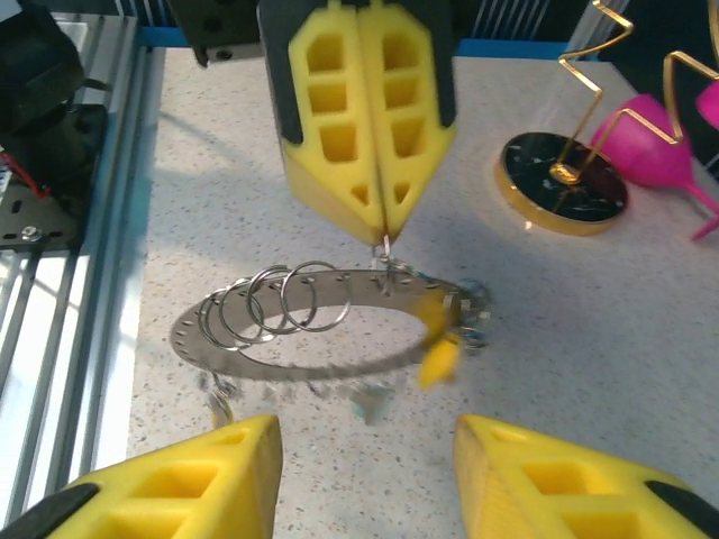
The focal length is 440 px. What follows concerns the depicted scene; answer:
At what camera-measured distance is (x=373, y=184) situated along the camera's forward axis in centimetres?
12.4

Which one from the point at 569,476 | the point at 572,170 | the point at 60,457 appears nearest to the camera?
the point at 569,476

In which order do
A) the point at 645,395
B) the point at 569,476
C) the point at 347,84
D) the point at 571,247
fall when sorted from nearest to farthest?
the point at 569,476 < the point at 347,84 < the point at 645,395 < the point at 571,247

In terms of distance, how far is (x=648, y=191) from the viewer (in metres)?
0.548

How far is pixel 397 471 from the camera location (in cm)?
31.7

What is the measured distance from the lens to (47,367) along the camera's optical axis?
325 mm

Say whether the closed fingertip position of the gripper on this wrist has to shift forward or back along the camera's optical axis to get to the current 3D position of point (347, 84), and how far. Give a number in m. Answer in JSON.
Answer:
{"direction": "forward", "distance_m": 0.026}

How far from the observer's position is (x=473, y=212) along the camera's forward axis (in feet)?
1.584

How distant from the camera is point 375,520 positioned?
0.973 ft

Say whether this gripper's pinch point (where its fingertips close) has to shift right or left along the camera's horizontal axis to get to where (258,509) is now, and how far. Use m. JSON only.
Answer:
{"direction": "left", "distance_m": 0.019}

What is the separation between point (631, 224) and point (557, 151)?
12.2 cm

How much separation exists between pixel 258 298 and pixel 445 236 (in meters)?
0.334

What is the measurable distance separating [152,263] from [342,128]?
0.324 m

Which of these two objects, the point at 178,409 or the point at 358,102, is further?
the point at 178,409

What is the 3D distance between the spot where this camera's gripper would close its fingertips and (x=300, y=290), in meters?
0.065

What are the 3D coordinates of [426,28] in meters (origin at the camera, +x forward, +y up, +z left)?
(0.120, 0.068, -0.018)

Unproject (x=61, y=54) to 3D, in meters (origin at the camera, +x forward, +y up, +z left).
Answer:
(0.341, 0.172, 0.235)

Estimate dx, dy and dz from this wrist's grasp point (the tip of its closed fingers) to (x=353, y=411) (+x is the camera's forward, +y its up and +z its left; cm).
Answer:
(24.5, -7.1, 0.7)

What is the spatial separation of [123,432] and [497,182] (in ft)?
1.462

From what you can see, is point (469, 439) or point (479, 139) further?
point (479, 139)

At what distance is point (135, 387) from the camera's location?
1.064ft

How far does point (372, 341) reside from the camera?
0.374m

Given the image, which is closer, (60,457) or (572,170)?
(60,457)

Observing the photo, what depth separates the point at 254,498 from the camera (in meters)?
0.073

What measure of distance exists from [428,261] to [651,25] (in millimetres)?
579

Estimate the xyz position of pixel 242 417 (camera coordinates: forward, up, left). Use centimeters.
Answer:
(32.3, -10.6, 8.8)

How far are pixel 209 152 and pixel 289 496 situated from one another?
14.11 inches
